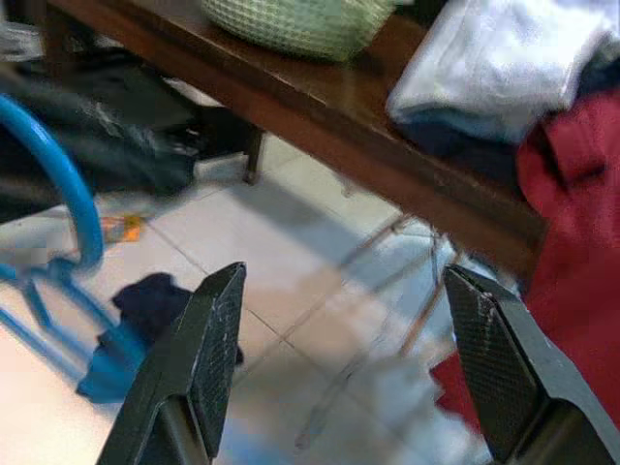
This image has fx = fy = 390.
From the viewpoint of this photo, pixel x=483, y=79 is 0.307 m away.
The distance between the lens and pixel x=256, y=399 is 0.811 m.
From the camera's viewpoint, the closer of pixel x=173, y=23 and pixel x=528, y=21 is pixel x=528, y=21.
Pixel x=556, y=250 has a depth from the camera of 0.308 m.
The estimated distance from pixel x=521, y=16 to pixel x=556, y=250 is 0.197 m.
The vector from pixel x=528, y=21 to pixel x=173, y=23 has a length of 0.385 m.
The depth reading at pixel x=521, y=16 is 0.325 m.
